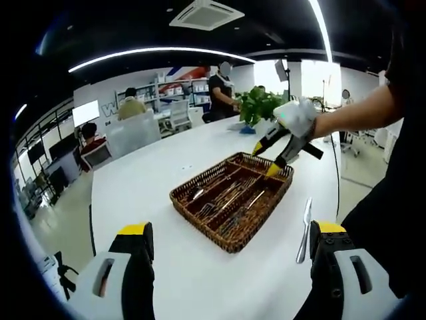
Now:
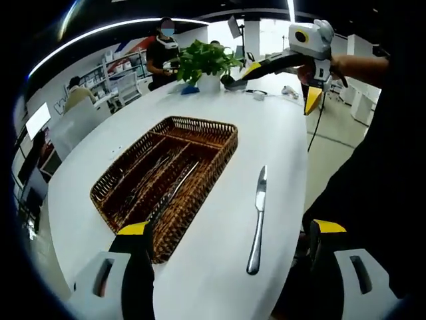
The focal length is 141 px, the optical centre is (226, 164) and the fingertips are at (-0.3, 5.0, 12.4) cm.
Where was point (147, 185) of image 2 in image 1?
[225, 199]
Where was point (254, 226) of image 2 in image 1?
[302, 233]
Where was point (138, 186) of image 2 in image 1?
[217, 198]
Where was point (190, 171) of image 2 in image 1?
[259, 195]
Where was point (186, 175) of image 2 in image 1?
[257, 197]
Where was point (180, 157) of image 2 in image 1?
[255, 183]
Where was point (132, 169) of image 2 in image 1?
[216, 185]
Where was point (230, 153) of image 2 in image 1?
[288, 186]
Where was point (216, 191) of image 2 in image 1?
[277, 211]
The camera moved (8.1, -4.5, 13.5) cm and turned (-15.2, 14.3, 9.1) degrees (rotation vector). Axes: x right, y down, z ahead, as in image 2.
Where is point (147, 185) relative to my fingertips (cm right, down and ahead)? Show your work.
Match in image 1: (225, 199)
Lens distortion: too large to triangulate
Estimated depth ≈ 28.5 cm
Right of the camera ≈ -18.2 cm
Down from the camera ≈ 4.9 cm
From the fingertips = (right, down, depth) - fingertips = (-18.2, 4.9, 28.5) - (-0.3, 5.0, 12.4) = (-17.9, -0.1, 16.1) cm
Between the fingers? no
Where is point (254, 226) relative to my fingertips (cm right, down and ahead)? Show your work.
Match in image 1: (302, 233)
Lens distortion: too large to triangulate
Estimated depth ≈ 22.1 cm
Right of the camera ≈ 4.8 cm
Down from the camera ≈ 10.7 cm
From the fingertips = (right, down, depth) - fingertips = (4.8, 10.7, 22.1) - (-0.3, 5.0, 12.4) = (5.1, 5.7, 9.7) cm
Between the fingers? no
